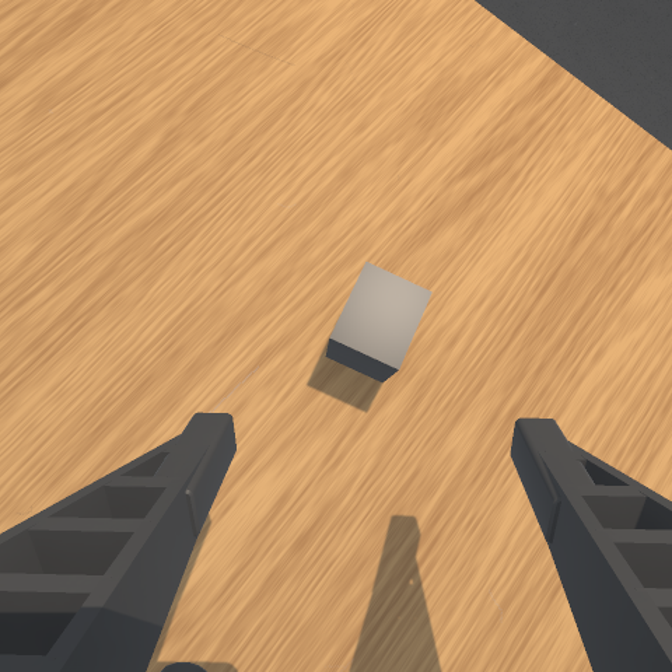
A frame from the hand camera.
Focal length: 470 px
The Euclidean distance from the gripper fingertips to the block is 5.8 cm.
In the end effector's own frame, reaching the spot at pixel (38, 157) takes a move of 14.4 cm left, 5.8 cm up and 11.5 cm forward.
Relative to my fingers, the spot at pixel (464, 356) is on my right.
